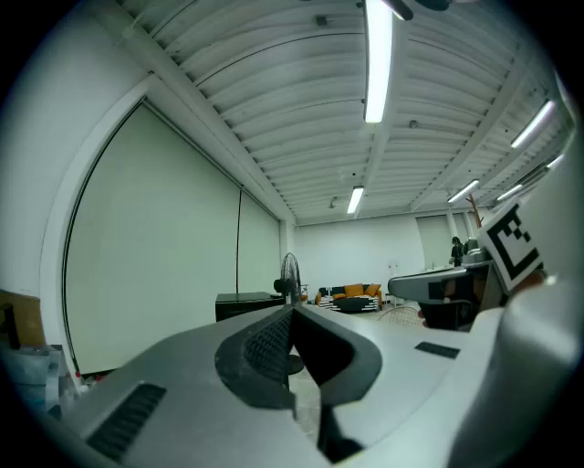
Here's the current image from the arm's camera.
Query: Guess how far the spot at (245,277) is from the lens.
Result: 1.99 m
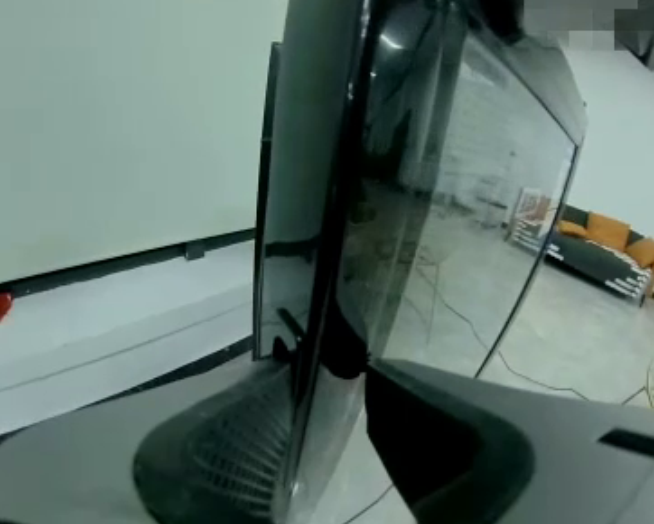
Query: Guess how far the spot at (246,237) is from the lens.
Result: 1.27 m
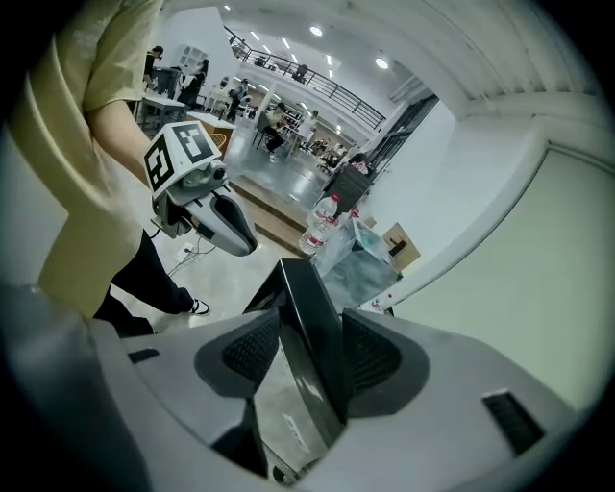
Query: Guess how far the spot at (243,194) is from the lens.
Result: 1.77 m
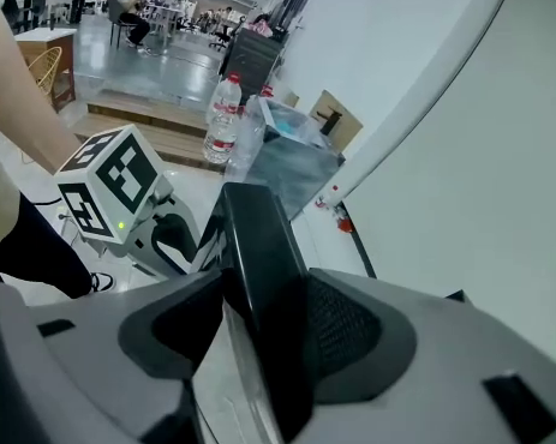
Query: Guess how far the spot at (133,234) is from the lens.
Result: 0.16 m
